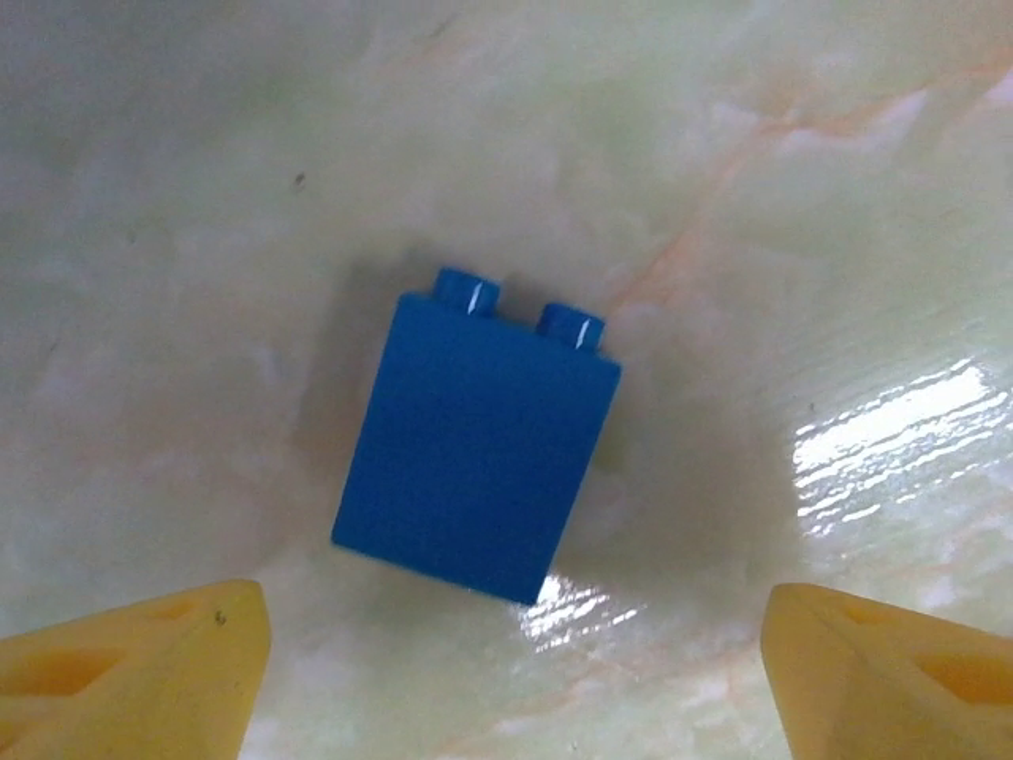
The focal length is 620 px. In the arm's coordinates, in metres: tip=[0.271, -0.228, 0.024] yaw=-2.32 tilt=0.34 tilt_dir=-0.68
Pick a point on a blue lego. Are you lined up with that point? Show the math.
Blue lego: at (477, 442)
Going straight down, the gripper lands at: (513, 573)
Gap right in the picture ≈ -0.006 m
Gap up in the picture ≈ 0.022 m
Picture right, in the arm's axes = (cos(yaw), sin(yaw)) = (cos(-2.32), sin(-2.32)) = (-0.681, -0.732)
Picture up, in the arm's axes = (-sin(yaw), cos(yaw)) = (0.732, -0.681)
Move = gap right × picture right + gap up × picture up = -0.006 × (-0.681, -0.732) + 0.022 × (0.732, -0.681) = (0.020, -0.011) m
New position = tip + move = (0.271, -0.228) + (0.020, -0.011) = (0.291, -0.239) m
Distance to move = √(0.020² + (-0.011)²) = 0.023 m
Lined up (within 0.02 m)? 0.023 ≥ 0.02, so no
